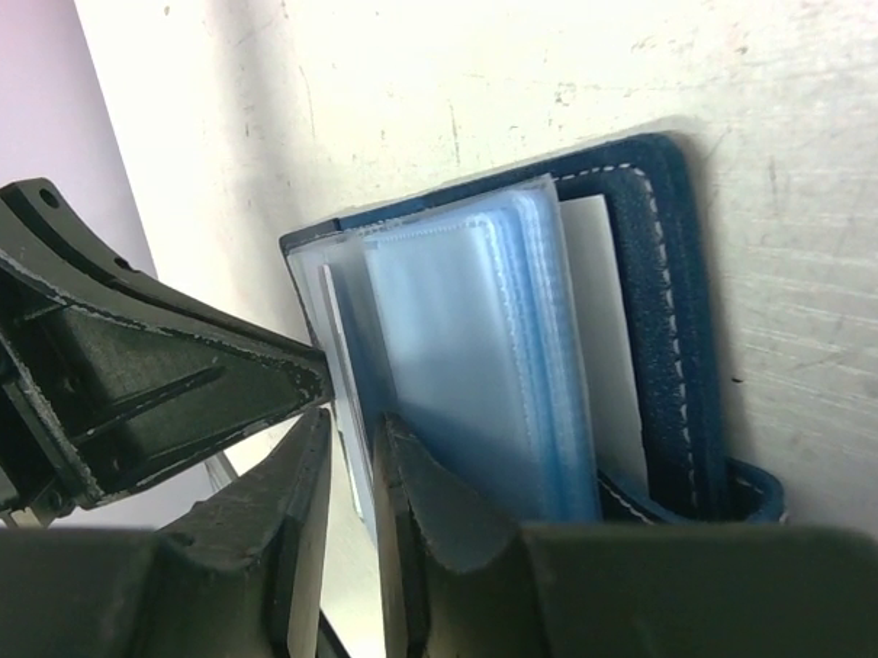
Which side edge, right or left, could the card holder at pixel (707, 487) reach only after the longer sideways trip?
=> left
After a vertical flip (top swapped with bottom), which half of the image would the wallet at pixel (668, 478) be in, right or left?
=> right
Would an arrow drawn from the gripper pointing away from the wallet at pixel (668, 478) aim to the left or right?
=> left
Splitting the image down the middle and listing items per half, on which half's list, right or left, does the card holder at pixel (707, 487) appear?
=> right
